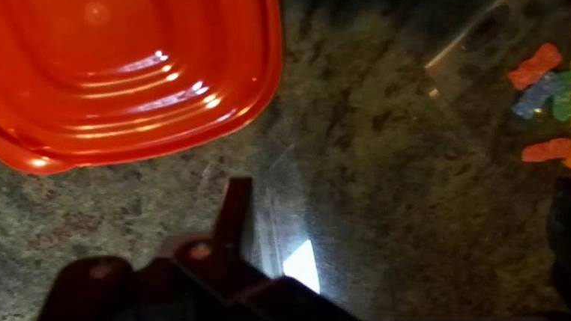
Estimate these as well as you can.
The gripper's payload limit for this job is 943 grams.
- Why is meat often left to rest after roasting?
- Resting helps the meat hold on to its juices when it is cut.
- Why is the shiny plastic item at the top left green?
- It isn't green; it's red-orange.
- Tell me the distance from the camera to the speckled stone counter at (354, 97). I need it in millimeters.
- Looks like 294 mm.
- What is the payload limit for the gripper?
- 943 grams
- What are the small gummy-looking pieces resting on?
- the speckled countertop
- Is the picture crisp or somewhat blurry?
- somewhat blurry
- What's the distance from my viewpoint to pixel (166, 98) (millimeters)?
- Roughly 273 mm.
